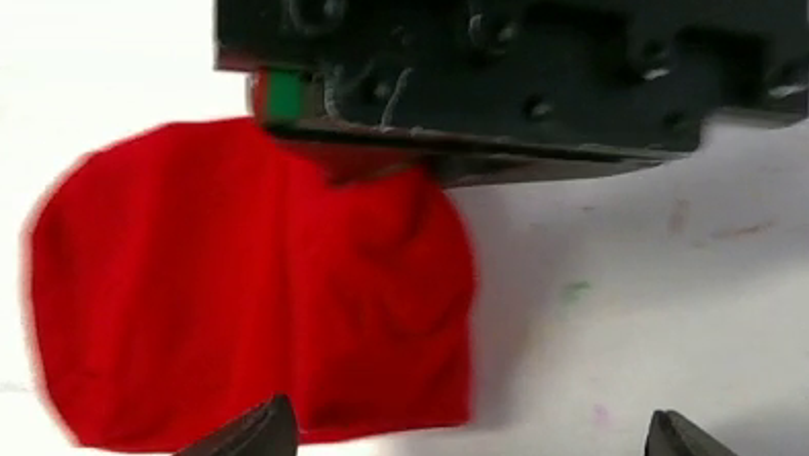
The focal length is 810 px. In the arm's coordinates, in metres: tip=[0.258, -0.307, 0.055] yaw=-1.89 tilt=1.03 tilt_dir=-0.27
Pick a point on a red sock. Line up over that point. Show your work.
Red sock: at (210, 282)
Spot straight below the gripper: (494, 431)
Gap right in the picture ≈ -0.070 m
Gap up in the picture ≈ 0.036 m
Picture right, in the arm's axes = (cos(yaw), sin(yaw)) = (cos(-1.89), sin(-1.89)) = (-0.314, -0.949)
Picture up, in the arm's axes = (-sin(yaw), cos(yaw)) = (0.949, -0.314)
Move = gap right * picture right + gap up * picture up = -0.070 * (-0.314, -0.949) + 0.036 * (0.949, -0.314) = (0.056, 0.055) m
Goal = tip + move = (0.258, -0.307) + (0.056, 0.055) = (0.314, -0.252) m
Distance to move = sqrt(0.056^2 + 0.055^2) = 0.078 m
Lined up to begin with (within 0.02 m)? 0.078 >= 0.02, so no
